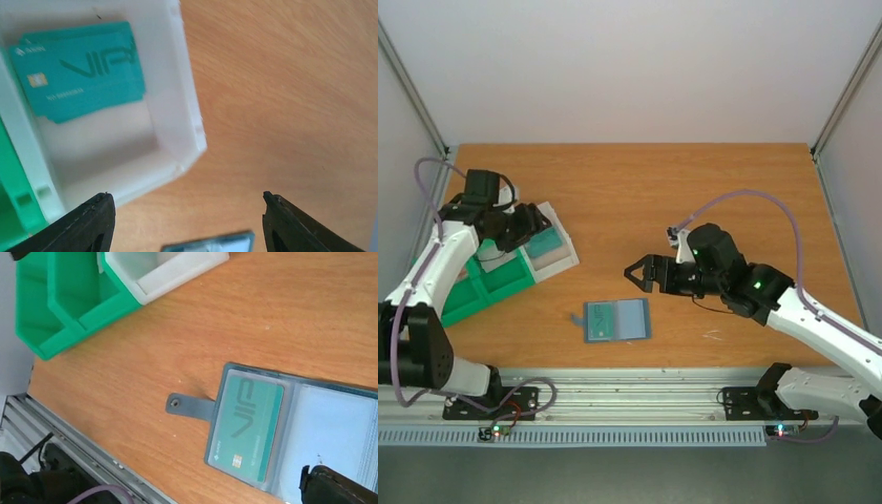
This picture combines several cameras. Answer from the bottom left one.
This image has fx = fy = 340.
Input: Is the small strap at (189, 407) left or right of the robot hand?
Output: Right
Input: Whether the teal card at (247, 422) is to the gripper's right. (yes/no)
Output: Yes
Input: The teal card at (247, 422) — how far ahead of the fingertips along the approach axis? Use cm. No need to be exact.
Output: About 18 cm
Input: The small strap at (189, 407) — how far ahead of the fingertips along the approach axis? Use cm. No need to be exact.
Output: About 21 cm
